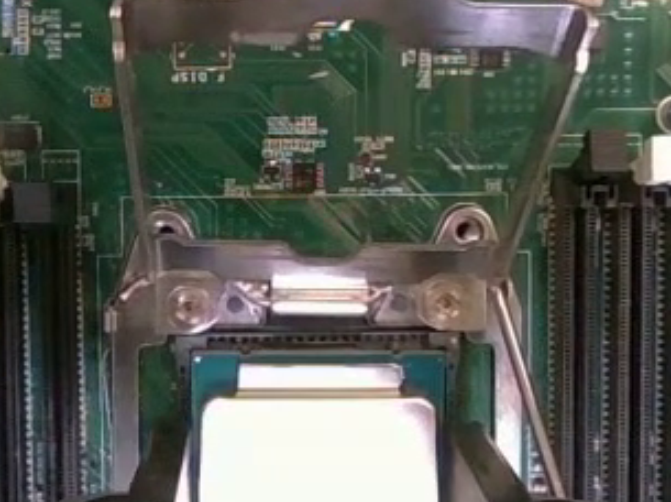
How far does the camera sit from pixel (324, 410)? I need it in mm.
155 millimetres
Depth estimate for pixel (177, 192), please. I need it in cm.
15.8 centimetres
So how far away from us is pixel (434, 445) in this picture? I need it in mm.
156 millimetres
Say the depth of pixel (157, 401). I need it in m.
0.161 metres
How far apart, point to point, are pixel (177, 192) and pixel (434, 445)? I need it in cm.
6.4 centimetres
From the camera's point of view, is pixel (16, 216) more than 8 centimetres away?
yes
